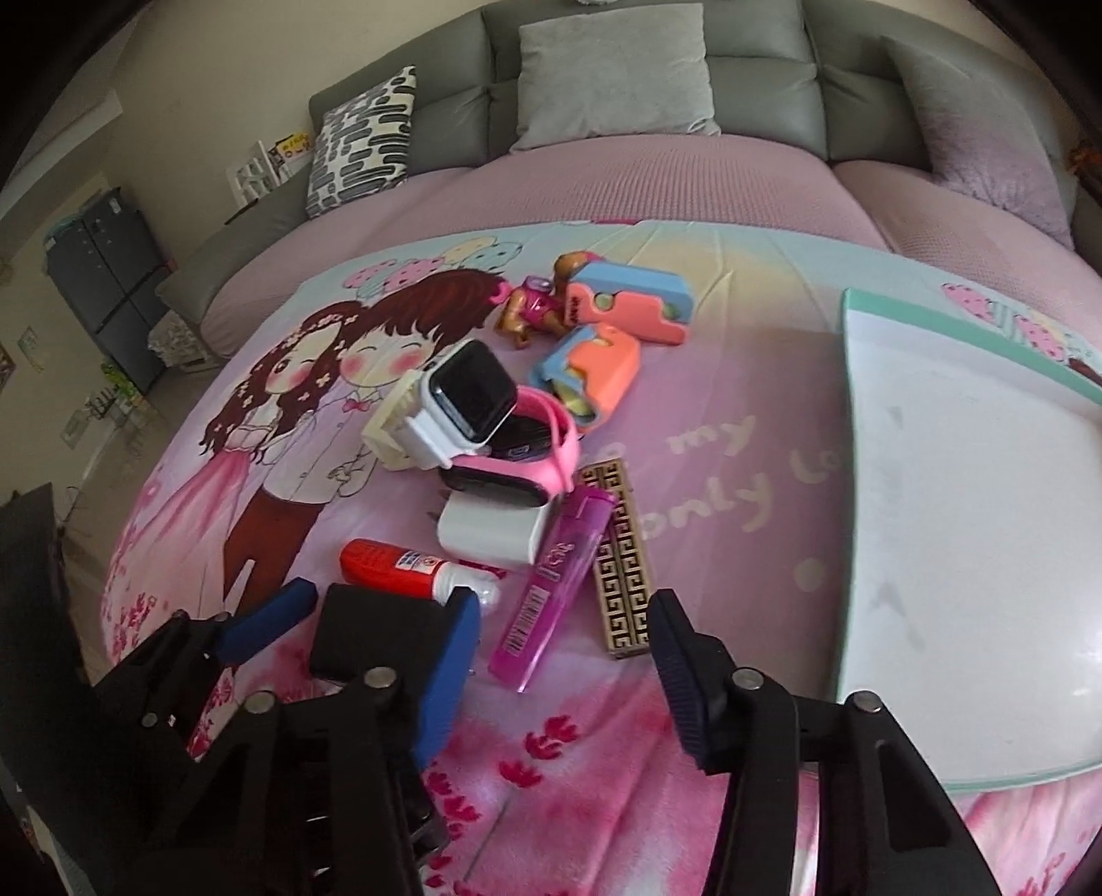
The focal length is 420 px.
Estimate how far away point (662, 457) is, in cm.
18.8
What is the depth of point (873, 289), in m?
0.217
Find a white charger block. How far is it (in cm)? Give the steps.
Pixel: (476, 530)
Edges: (492, 566), (498, 502)
Size in the image = sqrt((498 - 492)^2 + (566 - 502)^2) = 64 px
Physical size: about 2.5 cm
Depth = focal length * physical size / size in the image = 420 * 2.5 / 64 = 16.4 cm
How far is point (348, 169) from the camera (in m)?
0.760
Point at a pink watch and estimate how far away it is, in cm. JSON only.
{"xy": [529, 483], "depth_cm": 14.8}
